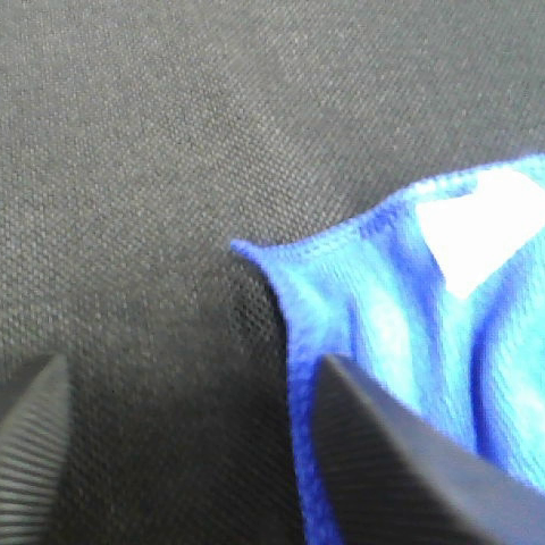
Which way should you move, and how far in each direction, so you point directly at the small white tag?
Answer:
About 7 cm right and 3 cm up.
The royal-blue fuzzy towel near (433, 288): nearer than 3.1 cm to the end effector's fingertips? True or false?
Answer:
False
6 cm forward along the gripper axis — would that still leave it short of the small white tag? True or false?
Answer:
False
